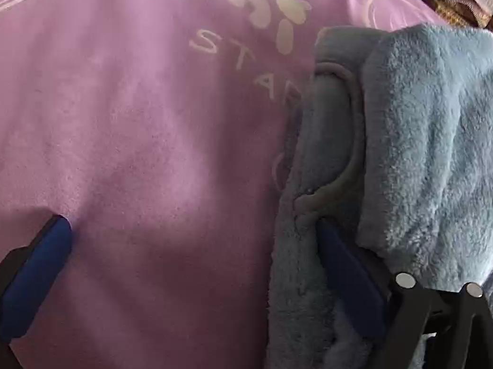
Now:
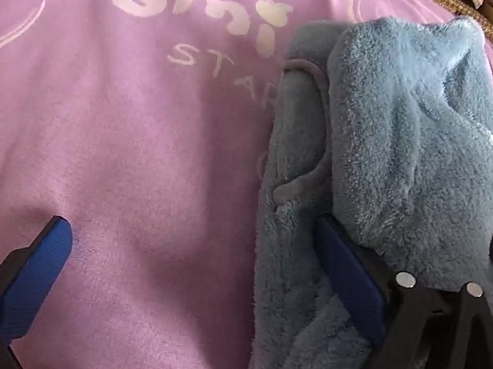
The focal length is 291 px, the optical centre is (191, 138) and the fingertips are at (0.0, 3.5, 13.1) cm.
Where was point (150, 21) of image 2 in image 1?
[168, 0]
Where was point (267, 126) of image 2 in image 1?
[285, 129]
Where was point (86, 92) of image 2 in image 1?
[97, 72]
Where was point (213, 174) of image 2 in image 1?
[232, 176]
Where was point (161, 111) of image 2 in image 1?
[181, 102]
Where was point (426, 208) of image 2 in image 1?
[448, 234]
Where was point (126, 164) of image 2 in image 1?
[142, 161]
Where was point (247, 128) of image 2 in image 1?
[265, 129]
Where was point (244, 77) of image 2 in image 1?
[265, 73]
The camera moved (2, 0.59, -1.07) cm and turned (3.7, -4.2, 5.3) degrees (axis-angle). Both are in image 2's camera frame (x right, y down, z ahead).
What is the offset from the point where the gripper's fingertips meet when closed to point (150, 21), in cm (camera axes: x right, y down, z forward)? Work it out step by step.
Match in image 1: (168, 0)
Lens distortion: significant, but it mostly cancels in the depth
Corrected for the turn = (168, 0) rotated by (-3.7, 4.2, -5.3) degrees = (178, 25)
Shift in x = 178 − 150 = 28 px
Pixels from centre = 178 − 191 = -13 px
Depth = (focal length × move right − pixels from centre × move ahead) ÷ shift = (291 × 2 − (-13) × (-1.07)) ÷ 28 = (582 − 13.91) ÷ 28 = 568.09 ÷ 28 = 20.3 cm
Right of the camera ≈ -3.1 cm
Down from the camera ≈ -8.7 cm
Offset = (right, down, depth) − fingertips = (-3.1, -8.7, 20.3) − (0.0, 3.5, 13.1) = (-3.1, -12.2, 7.2) cm
Between the fingers? no
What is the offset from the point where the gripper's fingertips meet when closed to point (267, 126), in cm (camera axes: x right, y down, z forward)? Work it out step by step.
Match in image 1: (285, 129)
Lens distortion: small
Corrected for the turn = (285, 129) rotated by (-3.7, 4.2, -5.3) degrees = (309, 138)
Shift in x = 309 − 267 = 42 px
Pixels from centre = 309 − 191 = 118 px
Depth = (focal length × move right − pixels from centre × move ahead) ÷ shift = (291 × 2 − 118 × (-1.07)) ÷ 42 = (582 − (-126.26)) ÷ 42 = 708.26 ÷ 42 = 16.9 cm
Right of the camera = (x − centre x) × depth ÷ focal length = (267 − 191) × 16.9 ÷ 291 = 4.4 cm
Down from the camera = (y − centre y) × depth ÷ focal length = (126 − 138) × 16.9 ÷ 291 = -0.7 cm
Offset = (right, down, depth) − fingertips = (4.4, -0.7, 16.9) − (0.0, 3.5, 13.1) = (4.4, -4.2, 3.8) cm
Between the fingers? no
